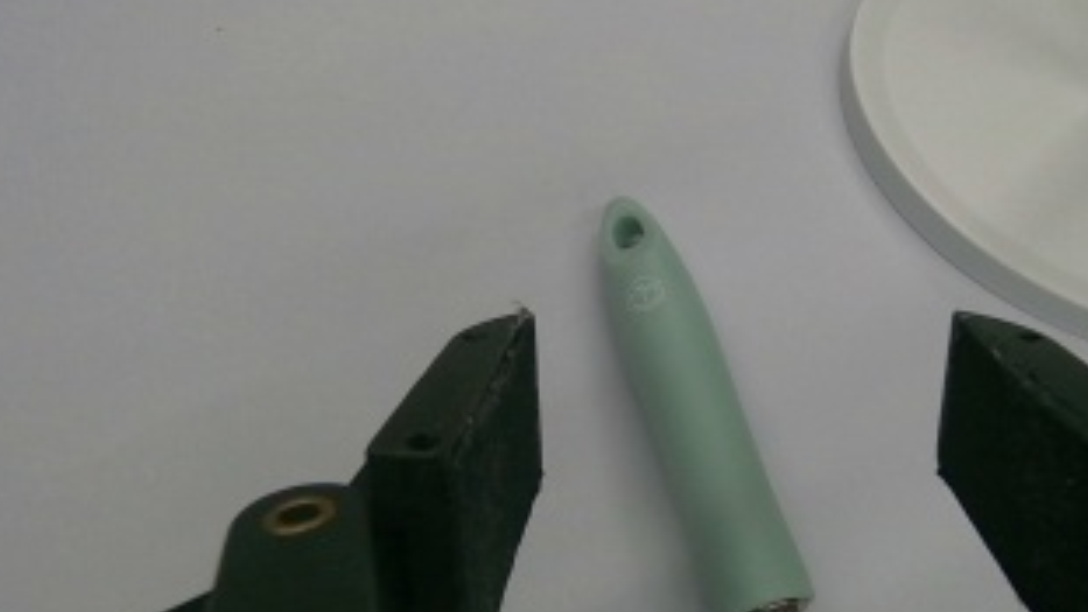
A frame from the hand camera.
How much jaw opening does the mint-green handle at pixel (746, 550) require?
That'd be about 2 cm.
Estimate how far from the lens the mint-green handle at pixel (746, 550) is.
16 cm.
